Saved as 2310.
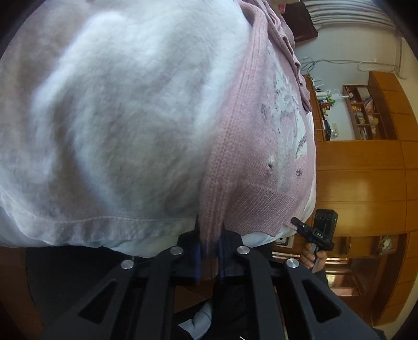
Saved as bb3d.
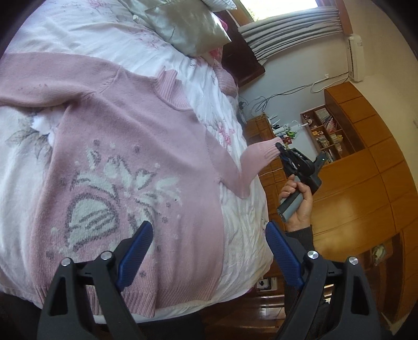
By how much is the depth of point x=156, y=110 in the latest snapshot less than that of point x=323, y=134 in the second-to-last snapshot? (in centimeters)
127 cm
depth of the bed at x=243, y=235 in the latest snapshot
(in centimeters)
56 cm
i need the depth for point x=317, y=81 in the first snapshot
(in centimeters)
191 cm
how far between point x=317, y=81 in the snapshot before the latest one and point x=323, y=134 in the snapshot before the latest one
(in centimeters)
117 cm
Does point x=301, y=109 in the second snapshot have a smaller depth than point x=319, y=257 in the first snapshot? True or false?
false
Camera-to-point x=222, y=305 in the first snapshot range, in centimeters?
29 cm
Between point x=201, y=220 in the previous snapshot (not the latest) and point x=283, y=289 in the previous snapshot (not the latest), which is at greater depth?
point x=201, y=220 in the previous snapshot (not the latest)
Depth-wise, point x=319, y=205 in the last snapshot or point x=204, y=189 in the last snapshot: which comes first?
point x=204, y=189 in the last snapshot
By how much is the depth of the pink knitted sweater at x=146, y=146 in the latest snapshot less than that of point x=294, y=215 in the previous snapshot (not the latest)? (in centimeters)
8 cm
